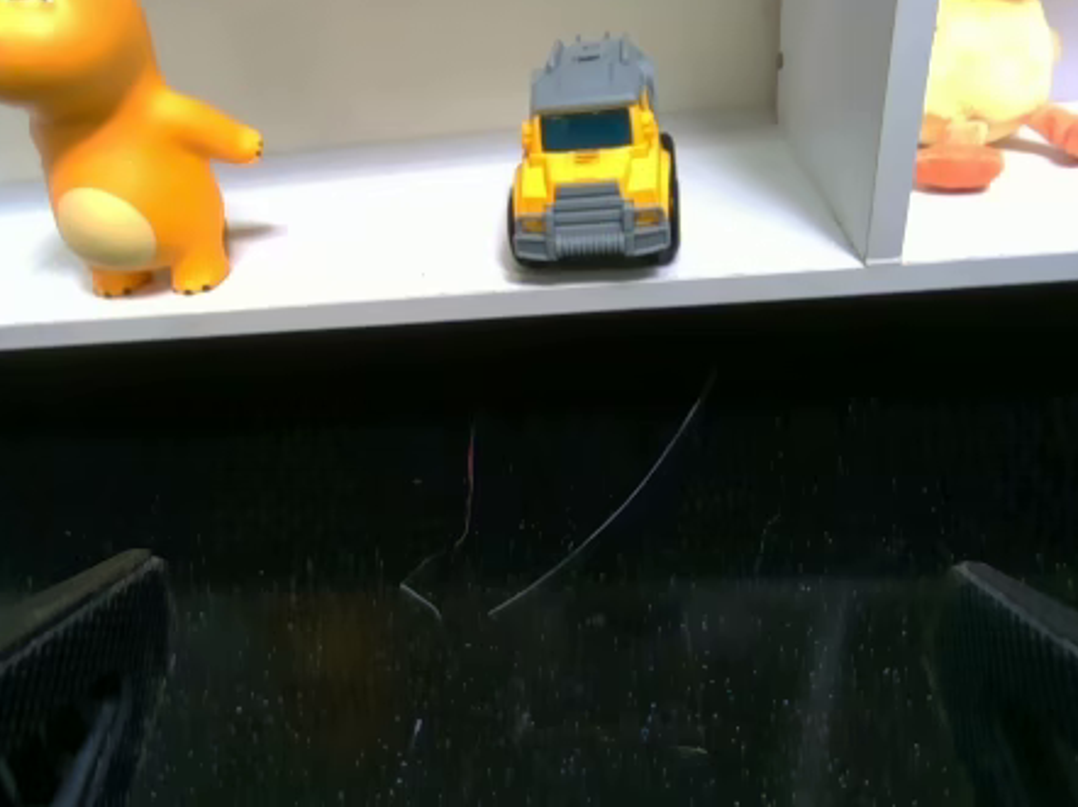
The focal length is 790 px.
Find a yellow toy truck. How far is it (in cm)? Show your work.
Position in the image: (596, 188)
Edges: (524, 154), (673, 148)
Apparent size = √((673 - 524)² + (154 - 148)²) = 149 px
Actual size ≈ 5.4 cm
Depth = focal length × actual size / apparent size = 790 × 5.4 / 149 = 28.6 cm
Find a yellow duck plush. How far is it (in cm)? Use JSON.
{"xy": [996, 40], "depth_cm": 31.8}
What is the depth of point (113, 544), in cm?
35.3
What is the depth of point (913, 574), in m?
0.281
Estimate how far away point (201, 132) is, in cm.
30.5
